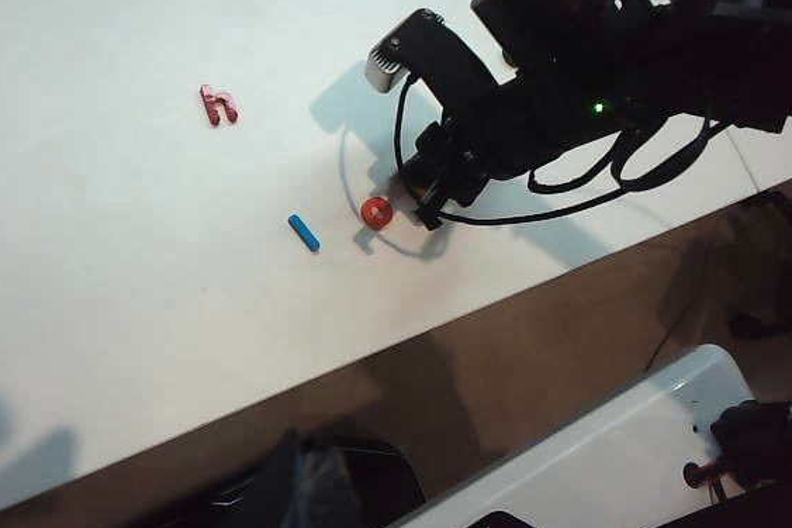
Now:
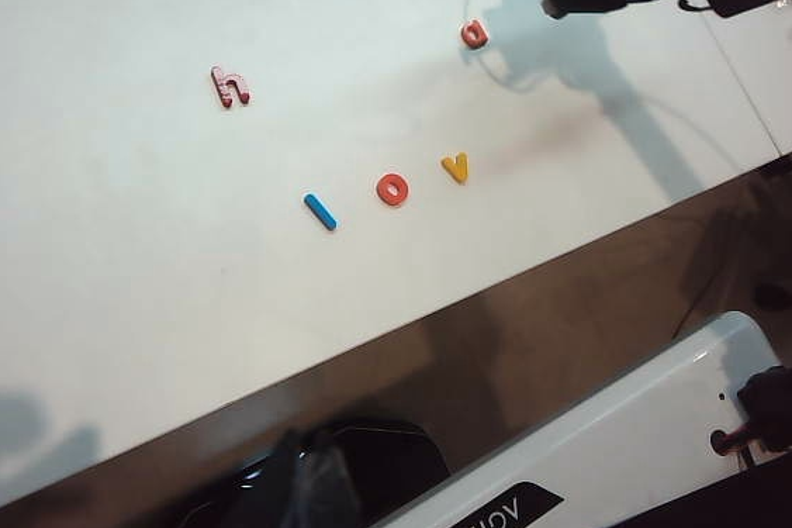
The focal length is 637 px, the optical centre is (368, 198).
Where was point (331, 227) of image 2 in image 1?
[314, 248]
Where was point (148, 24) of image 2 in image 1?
[139, 39]
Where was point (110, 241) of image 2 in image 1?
[91, 256]
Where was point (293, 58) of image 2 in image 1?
[283, 78]
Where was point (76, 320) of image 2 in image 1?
[53, 335]
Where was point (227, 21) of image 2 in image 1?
[218, 40]
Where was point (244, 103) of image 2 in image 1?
[231, 121]
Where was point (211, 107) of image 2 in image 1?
[199, 124]
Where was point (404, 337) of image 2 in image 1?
[383, 357]
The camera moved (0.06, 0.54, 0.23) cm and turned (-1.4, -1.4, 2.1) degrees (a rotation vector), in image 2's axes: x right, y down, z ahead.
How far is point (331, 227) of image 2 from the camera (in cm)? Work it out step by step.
Match in image 1: (314, 248)
Lens distortion: small
Without the rotation = (314, 248) rotated by (1.4, 1.4, -2.1) degrees = (331, 234)
Parallax in y = 234 - 227 = 7 px, too small to triangulate
Estimated depth ≈ 46.6 cm
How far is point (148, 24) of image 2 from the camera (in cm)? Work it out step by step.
Match in image 1: (139, 39)
Lens distortion: small
Without the rotation = (139, 39) rotated by (1.4, 1.4, -2.1) degrees = (149, 32)
Parallax in y = 32 - 24 = 8 px, too small to triangulate
Estimated depth ≈ 47.6 cm
